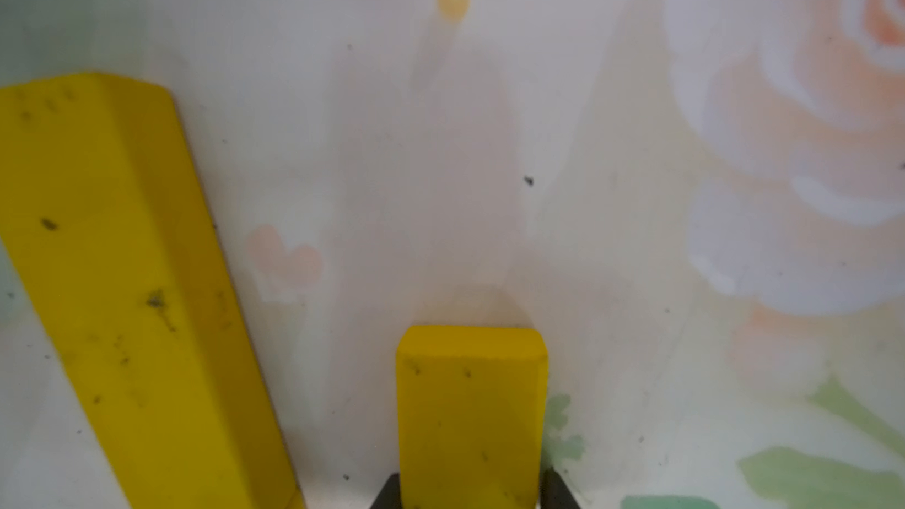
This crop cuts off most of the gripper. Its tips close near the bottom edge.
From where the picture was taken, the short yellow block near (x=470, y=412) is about eight centimetres away.
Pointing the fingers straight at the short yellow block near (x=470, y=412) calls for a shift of zero centimetres left and three centimetres up.
